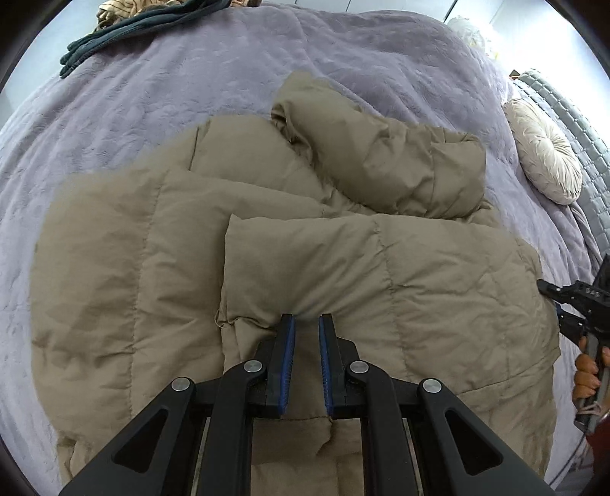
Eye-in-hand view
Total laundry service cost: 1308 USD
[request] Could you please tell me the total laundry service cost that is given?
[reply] The total laundry service cost is 1308 USD.
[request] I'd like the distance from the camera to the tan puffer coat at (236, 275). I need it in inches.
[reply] 4.3
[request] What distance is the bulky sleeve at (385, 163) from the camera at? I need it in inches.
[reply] 6.5
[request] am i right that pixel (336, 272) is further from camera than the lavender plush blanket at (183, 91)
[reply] no
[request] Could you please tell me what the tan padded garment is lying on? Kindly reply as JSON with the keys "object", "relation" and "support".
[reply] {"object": "tan padded garment", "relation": "on", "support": "lavender plush blanket"}
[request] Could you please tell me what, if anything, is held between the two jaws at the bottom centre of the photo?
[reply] Nothing; the jaws are open
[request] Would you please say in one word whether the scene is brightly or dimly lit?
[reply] Brightly
